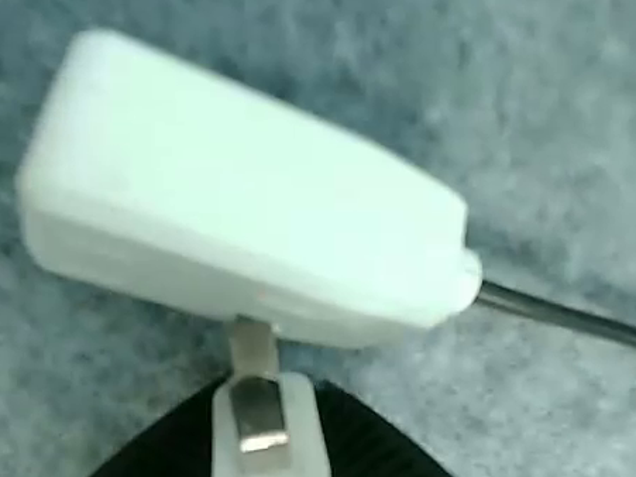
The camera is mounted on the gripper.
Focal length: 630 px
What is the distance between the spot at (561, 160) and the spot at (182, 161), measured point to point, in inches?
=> 2 in.
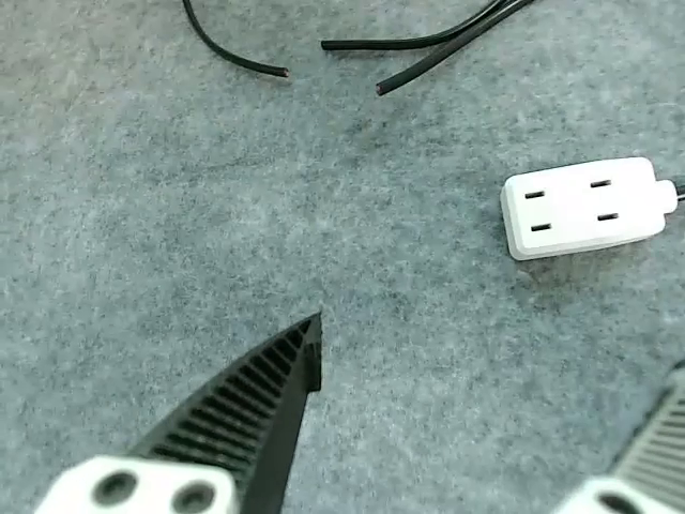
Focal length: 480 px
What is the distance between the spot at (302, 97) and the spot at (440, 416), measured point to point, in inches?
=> 6 in.
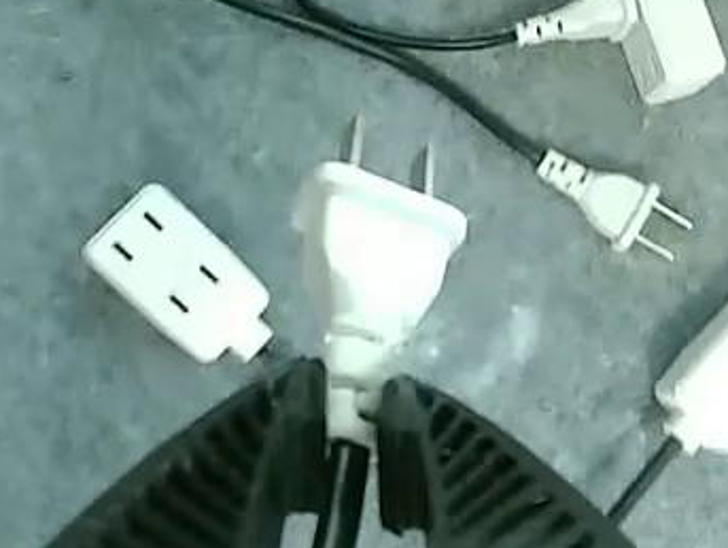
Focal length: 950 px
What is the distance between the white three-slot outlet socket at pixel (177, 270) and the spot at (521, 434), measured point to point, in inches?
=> 5 in.
